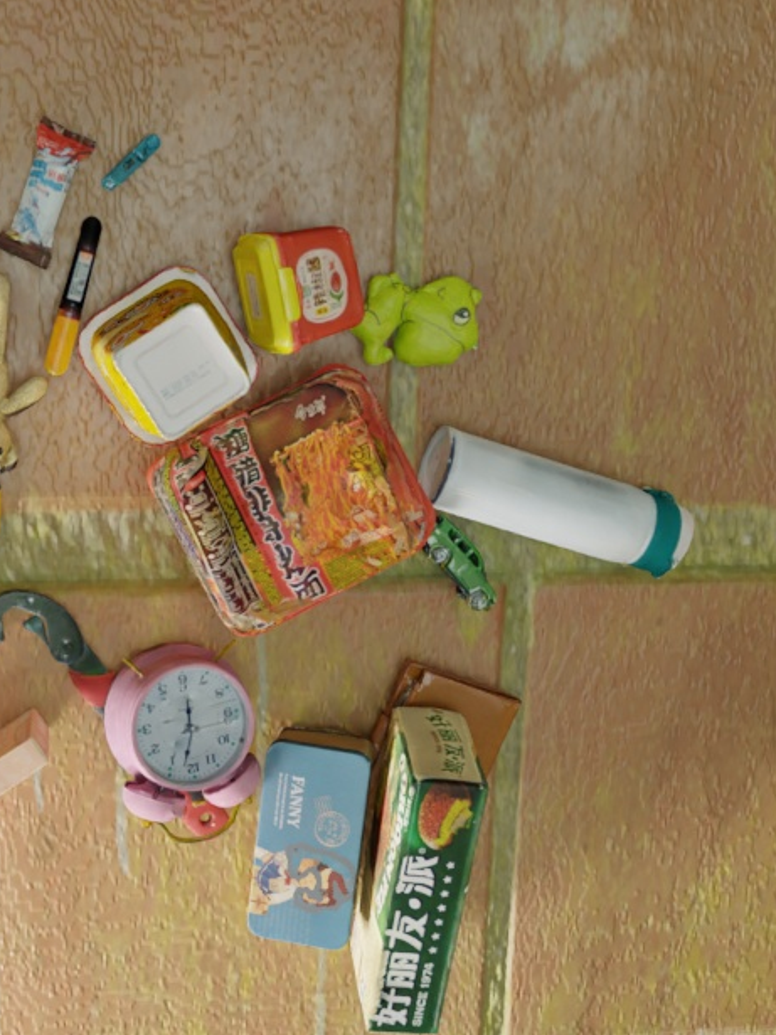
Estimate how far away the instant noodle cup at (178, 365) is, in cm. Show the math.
Opposite edges: (128, 293), (210, 419)
Real size parallel to the image plane ≈ 11.1 cm
Size in pixels = √((210 − 128)² + (419 − 293)²) = 150 px
Focal length ≈ 1540 px
Depth = focal length × real size ÷ size in pixels = 1540 × 11.1 ÷ 150 = 114.0 cm
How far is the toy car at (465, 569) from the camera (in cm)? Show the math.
Opposite edges: (433, 528), (494, 605)
Real size parallel to the image plane ≈ 7.9 cm
Size in pixels = √((494 − 433)² + (605 − 528)²) = 98 px
Depth = focal length × real size ÷ size in pixels = 1540 × 7.9 ÷ 98 = 124.1 cm
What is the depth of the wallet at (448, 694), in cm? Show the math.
Opposite edges: (384, 704), (503, 745)
Real size parallel to the image plane ≈ 10.4 cm
Size in pixels = √((503 − 384)² + (745 − 704)²) = 126 px
Depth = focal length × real size ÷ size in pixels = 1540 × 10.4 ÷ 126 = 127.1 cm
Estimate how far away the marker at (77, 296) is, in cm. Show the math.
Opposite edges: (97, 218), (52, 377)
Real size parallel to the image plane ≈ 12.4 cm
Size in pixels = √((97 − 52)² + (377 − 218)²) = 165 px
Depth = focal length × real size ÷ size in pixels = 1540 × 12.4 ÷ 165 = 115.7 cm
